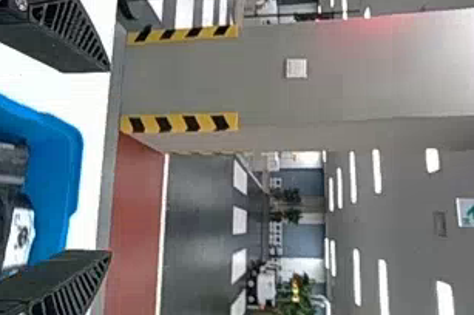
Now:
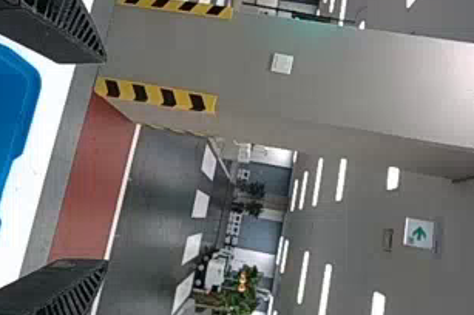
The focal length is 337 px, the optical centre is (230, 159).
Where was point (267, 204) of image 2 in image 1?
[305, 208]
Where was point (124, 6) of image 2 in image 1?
[134, 46]
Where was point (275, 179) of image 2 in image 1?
[309, 182]
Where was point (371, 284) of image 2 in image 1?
[432, 274]
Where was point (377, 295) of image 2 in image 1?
[441, 285]
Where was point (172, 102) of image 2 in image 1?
[195, 127]
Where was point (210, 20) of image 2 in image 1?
[218, 41]
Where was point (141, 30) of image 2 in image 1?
[154, 64]
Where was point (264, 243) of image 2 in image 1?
[310, 248]
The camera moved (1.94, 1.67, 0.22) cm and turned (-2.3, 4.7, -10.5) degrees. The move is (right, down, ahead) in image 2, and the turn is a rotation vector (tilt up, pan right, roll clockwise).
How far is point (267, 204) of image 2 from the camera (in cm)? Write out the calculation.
Match in image 1: (305, 208)
Lens distortion: small
Without the rotation = (305, 208) rotated by (2.3, -4.7, 10.5) degrees = (268, 204)
Shift in x = 268 - 267 = 1 px, too small to triangulate
Estimated depth ≈ 1319.8 cm
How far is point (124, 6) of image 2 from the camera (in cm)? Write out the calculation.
Match in image 1: (134, 46)
Lens distortion: small
Without the rotation = (134, 46) rotated by (2.3, -4.7, 10.5) degrees = (126, 9)
Shift in y = 9 - 6 = 3 px, too small to triangulate
Estimated depth ≈ 225.4 cm
